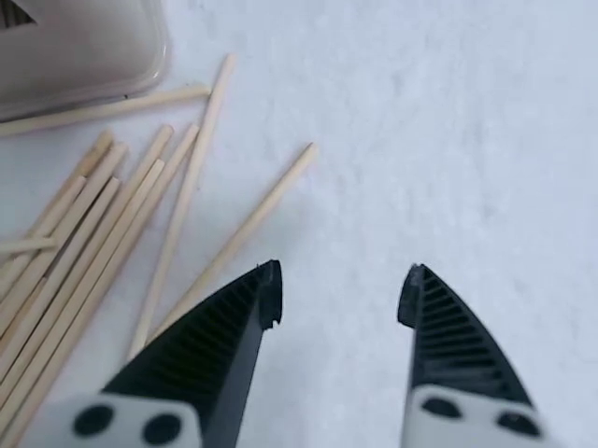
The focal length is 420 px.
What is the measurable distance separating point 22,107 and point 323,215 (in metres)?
0.145

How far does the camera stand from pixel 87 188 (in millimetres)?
193

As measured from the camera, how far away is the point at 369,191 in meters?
0.204

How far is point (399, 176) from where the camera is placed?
0.675ft

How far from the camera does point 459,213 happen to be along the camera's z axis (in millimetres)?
204

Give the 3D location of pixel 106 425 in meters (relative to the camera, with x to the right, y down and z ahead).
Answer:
(-0.032, 0.035, 0.072)

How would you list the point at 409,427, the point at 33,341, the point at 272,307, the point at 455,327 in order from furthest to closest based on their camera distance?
the point at 33,341 → the point at 272,307 → the point at 455,327 → the point at 409,427

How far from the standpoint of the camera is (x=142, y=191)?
0.641ft

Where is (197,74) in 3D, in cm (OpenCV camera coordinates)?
(-4.7, -7.0, 20.9)

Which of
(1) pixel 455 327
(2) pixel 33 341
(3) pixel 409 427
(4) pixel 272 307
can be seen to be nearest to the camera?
(3) pixel 409 427

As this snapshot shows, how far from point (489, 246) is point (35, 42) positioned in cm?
20.4

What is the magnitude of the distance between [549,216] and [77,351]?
22.9 cm

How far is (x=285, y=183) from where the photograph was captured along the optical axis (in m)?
0.200

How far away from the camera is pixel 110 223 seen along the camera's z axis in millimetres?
193

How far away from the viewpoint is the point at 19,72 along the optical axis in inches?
6.38

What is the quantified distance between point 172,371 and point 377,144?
15.2 cm

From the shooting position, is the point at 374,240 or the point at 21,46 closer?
the point at 21,46

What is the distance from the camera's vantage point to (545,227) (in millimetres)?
205

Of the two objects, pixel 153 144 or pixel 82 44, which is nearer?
pixel 82 44

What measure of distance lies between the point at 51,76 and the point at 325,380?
0.566 ft

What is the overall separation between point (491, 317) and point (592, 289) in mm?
52

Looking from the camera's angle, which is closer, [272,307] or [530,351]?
[272,307]

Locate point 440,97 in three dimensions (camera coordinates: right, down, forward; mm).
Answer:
(73, -60, 212)
